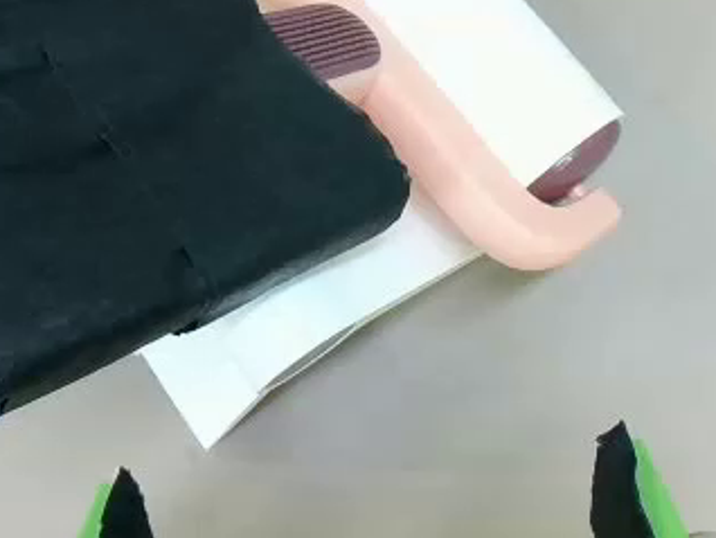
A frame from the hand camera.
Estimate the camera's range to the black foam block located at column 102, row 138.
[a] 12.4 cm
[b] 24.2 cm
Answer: [a] 12.4 cm
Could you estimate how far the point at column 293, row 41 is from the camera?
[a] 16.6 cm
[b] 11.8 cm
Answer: [a] 16.6 cm
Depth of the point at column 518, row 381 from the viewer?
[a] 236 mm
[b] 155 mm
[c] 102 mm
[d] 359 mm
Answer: [a] 236 mm
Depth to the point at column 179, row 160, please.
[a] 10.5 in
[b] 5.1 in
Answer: [b] 5.1 in
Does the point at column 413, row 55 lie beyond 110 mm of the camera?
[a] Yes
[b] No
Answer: [a] Yes
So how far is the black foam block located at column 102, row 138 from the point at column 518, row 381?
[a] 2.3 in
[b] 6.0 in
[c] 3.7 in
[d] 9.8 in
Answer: [b] 6.0 in
